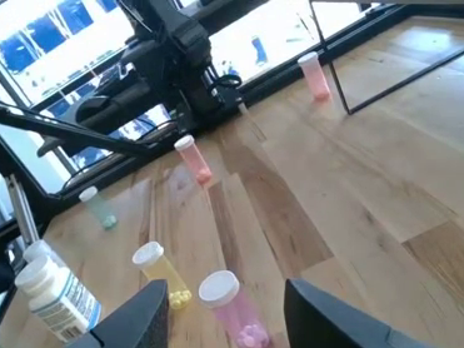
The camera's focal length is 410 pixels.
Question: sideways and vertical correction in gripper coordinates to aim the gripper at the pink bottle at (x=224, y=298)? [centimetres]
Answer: 0.8 cm to the right, then 7.4 cm down

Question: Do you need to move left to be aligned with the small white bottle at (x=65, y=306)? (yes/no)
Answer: Yes

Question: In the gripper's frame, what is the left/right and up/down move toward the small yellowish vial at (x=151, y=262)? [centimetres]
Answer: 4.6 cm to the left, then 8.9 cm down

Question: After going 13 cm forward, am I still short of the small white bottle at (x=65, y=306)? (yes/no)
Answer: Yes

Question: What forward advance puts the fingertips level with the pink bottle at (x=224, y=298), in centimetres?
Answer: 12.4 cm

